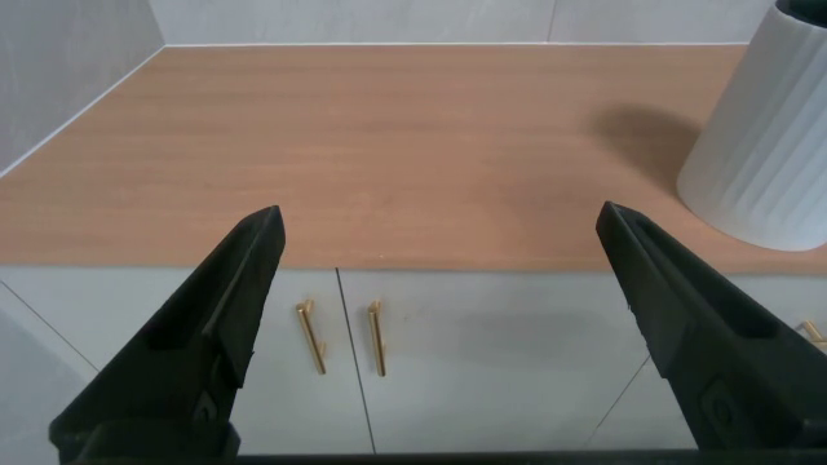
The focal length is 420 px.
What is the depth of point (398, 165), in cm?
53.8
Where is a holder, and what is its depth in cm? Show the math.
Location: (763, 144)
Edges: (752, 38), (752, 243)
Apparent size = 243 − 38 = 205 px
Real size ≈ 19.8 cm
Distance from the camera = focal length × real size / apparent size = 420 × 19.8 / 205 = 40.6 cm
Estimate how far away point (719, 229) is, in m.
0.443
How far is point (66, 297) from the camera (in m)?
0.513
